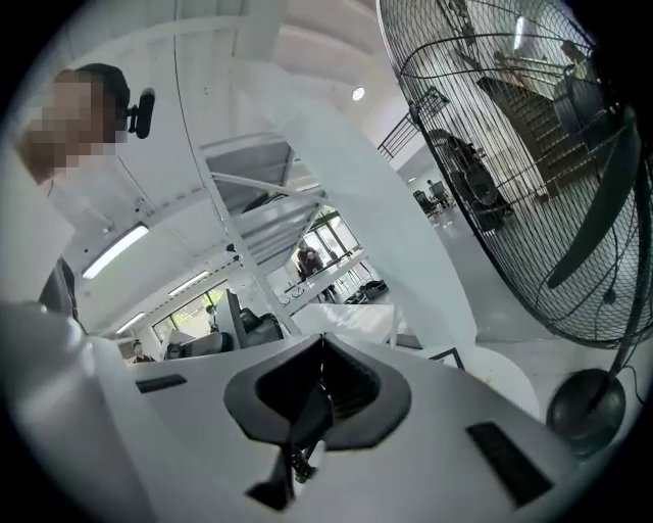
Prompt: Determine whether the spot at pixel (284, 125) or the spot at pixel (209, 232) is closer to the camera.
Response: The spot at pixel (284, 125)

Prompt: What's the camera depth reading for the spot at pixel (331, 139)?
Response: 539 millimeters

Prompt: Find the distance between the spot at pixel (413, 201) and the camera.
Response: 597 millimeters

